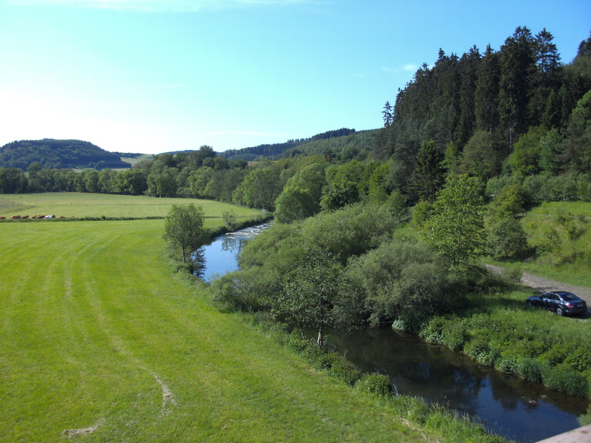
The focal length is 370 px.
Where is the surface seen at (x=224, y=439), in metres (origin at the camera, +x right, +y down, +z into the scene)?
(-2.25, 6.97, 11.89)

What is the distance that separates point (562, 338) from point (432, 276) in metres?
7.61

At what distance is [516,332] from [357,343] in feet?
29.4

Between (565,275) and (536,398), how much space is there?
1735 centimetres

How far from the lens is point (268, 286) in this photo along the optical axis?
27000 mm

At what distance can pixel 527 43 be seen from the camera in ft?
205

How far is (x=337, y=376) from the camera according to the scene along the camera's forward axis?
56.0 feet

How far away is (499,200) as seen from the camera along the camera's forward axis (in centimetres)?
4266

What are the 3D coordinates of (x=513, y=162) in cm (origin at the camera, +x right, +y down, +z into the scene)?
(2983, -803, 5091)

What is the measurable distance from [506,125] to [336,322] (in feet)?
172

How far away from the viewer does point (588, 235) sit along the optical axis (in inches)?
1266

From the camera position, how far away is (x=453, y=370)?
20.1 metres

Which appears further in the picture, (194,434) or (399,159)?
(399,159)

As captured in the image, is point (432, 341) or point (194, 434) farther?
point (432, 341)

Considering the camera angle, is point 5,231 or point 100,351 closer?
point 100,351

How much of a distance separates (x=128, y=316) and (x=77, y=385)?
8.93 metres

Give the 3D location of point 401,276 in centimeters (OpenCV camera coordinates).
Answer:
(722, 375, 2536)

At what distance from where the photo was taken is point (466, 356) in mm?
21219

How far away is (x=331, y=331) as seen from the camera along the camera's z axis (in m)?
25.5

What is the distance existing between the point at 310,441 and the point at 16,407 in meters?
10.4

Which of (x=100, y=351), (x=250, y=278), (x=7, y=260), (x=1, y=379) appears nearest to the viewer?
(x=1, y=379)

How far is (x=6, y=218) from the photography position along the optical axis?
202 feet

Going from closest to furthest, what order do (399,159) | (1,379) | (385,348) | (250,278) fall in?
(1,379) < (385,348) < (250,278) < (399,159)
